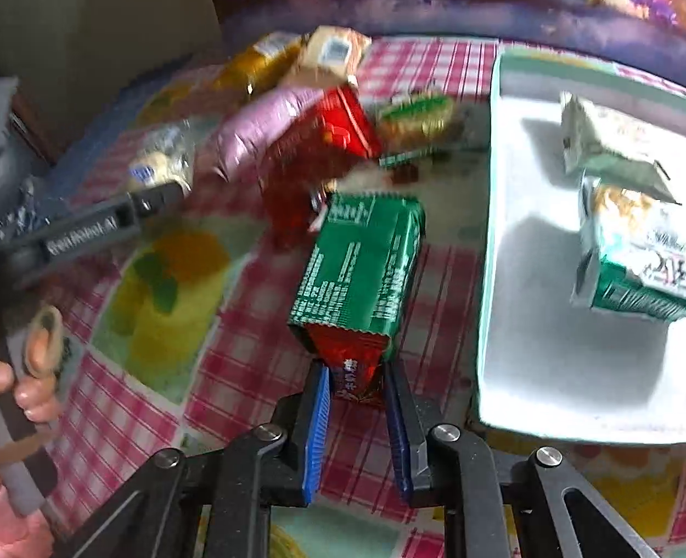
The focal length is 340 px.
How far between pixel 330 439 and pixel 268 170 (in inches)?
5.19

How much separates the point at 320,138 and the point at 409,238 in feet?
0.200

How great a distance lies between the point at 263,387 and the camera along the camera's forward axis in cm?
15.0

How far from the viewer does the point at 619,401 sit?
0.320 ft

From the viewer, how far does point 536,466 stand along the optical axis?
5.9 cm

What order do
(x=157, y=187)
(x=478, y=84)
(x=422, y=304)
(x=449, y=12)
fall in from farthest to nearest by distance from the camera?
(x=449, y=12)
(x=478, y=84)
(x=157, y=187)
(x=422, y=304)

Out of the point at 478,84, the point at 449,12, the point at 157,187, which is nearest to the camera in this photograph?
the point at 157,187

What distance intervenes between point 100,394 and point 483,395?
227 mm

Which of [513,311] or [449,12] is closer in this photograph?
[513,311]

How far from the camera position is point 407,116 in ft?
0.602

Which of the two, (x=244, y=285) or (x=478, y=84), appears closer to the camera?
(x=244, y=285)

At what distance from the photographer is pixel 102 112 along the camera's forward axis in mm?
545

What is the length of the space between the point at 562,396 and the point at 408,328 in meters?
0.074

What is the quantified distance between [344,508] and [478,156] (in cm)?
19.7

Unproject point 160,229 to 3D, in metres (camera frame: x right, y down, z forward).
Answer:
(-0.142, -0.038, 0.233)

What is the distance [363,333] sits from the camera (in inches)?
4.76

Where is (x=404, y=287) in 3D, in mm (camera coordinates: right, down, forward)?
(24, 3, 129)

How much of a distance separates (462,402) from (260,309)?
4.23 inches

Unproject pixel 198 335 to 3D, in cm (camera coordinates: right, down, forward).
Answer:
(-8.1, 3.2, 17.4)

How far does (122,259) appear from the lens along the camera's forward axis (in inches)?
9.18

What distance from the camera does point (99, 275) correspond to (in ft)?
0.771

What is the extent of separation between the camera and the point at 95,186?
332mm

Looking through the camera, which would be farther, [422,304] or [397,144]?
[397,144]
